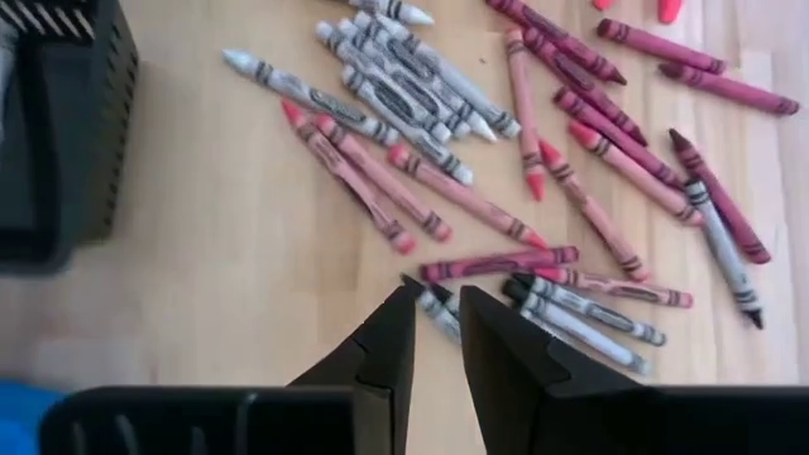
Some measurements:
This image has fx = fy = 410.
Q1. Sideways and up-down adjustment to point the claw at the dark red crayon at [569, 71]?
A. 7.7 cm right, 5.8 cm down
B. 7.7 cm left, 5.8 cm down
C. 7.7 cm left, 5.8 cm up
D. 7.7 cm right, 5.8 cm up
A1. D.

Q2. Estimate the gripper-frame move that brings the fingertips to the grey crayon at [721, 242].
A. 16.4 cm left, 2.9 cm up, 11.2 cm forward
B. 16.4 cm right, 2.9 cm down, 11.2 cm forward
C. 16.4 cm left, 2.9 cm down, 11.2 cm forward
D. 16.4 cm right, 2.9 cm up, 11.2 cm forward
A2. B.

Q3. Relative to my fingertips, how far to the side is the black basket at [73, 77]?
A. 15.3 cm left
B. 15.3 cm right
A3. A.

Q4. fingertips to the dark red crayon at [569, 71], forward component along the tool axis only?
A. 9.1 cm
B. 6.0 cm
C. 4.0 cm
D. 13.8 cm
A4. D.

